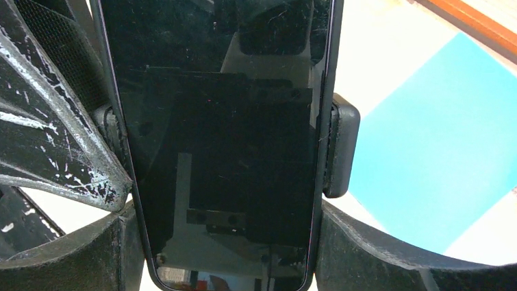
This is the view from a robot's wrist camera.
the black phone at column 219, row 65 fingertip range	7.5 cm
